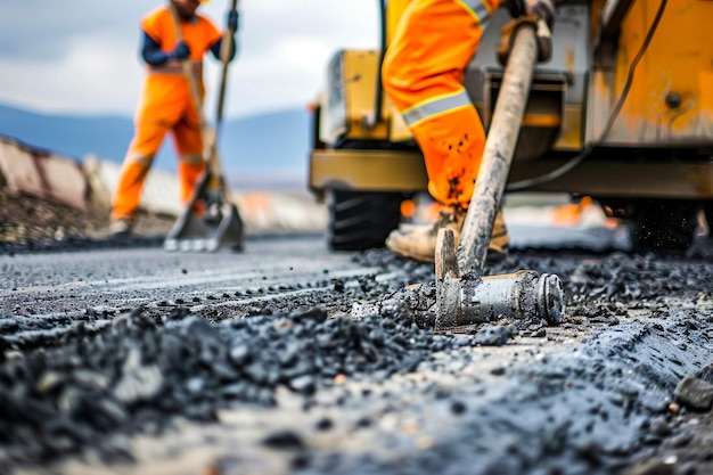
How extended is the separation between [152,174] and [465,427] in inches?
391

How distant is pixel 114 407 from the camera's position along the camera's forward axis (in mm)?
1276

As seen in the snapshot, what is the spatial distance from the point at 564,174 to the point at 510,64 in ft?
5.01

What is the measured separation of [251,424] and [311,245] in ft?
20.4

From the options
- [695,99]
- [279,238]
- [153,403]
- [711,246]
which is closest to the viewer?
[153,403]

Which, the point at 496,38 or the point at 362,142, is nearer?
the point at 496,38

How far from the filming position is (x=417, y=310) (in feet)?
8.13

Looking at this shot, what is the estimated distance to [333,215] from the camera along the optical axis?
556cm

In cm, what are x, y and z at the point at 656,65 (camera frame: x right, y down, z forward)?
(160, -91, 412)

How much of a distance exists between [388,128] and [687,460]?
3.41m

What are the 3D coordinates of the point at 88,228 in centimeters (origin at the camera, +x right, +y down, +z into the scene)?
(-281, -10, 812)

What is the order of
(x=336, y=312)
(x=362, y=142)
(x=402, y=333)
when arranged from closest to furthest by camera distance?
(x=402, y=333), (x=336, y=312), (x=362, y=142)

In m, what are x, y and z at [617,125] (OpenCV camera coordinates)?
(1.42, -0.61, 4.22)

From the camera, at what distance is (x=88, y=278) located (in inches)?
142

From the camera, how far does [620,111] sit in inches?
165

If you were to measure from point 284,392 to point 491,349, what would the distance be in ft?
2.38

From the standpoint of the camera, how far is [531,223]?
1605 centimetres

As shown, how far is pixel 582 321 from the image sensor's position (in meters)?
2.57

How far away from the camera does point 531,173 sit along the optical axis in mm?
4613

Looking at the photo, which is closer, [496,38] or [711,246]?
[496,38]

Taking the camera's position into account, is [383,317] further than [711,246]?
No

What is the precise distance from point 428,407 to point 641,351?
992mm

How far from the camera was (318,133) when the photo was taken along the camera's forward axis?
6512 mm
